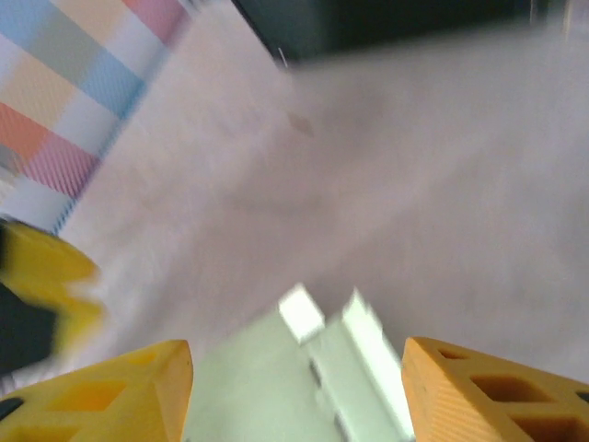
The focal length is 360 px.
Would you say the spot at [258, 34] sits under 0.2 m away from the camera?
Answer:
nope
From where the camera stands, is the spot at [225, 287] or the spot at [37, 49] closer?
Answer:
spot at [225, 287]
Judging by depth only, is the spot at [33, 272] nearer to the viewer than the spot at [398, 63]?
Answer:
yep
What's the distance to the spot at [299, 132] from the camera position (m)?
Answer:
0.413
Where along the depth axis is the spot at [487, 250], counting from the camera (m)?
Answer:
0.269
